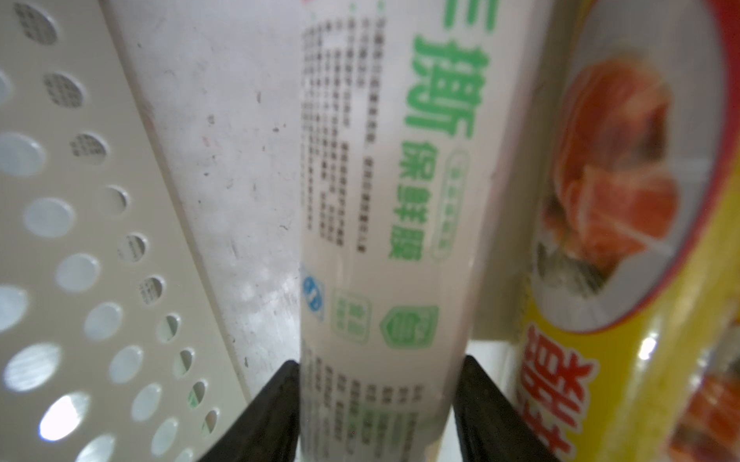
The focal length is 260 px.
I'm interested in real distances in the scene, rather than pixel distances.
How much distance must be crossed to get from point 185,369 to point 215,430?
0.095ft

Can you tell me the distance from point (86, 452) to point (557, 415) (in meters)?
0.126

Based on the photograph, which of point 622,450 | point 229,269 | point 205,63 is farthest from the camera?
point 229,269

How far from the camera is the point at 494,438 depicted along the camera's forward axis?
6.5 cm

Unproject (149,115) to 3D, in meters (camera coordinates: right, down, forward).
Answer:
(-0.076, -0.037, 0.090)

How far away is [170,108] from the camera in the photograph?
8.9cm

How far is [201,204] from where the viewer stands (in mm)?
100

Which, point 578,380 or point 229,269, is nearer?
point 578,380

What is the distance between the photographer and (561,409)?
6.9 centimetres

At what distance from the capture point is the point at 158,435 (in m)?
0.088

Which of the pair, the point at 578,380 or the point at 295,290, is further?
the point at 295,290

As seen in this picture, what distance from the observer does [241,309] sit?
0.116 m

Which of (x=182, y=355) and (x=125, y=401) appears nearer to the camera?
(x=125, y=401)

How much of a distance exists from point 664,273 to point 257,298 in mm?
124

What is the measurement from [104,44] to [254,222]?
0.066 m

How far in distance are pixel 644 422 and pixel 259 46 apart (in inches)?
5.42

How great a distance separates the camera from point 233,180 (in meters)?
0.096

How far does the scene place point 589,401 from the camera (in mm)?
64

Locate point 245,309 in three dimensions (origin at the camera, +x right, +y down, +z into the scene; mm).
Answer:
(-54, 32, 115)

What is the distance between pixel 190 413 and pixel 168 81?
11.1 centimetres

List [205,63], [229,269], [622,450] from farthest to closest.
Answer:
[229,269] → [205,63] → [622,450]

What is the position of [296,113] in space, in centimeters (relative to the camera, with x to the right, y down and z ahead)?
(-2.4, -3.6, 8.6)

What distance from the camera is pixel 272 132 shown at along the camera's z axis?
0.293 ft
